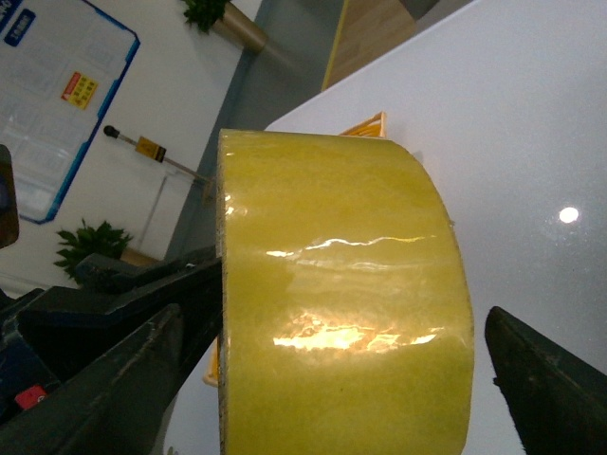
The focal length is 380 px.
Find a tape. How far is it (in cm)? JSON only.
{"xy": [332, 294], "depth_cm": 8.2}
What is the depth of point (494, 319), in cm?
9.5
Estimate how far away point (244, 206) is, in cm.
8.8
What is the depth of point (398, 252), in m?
0.09
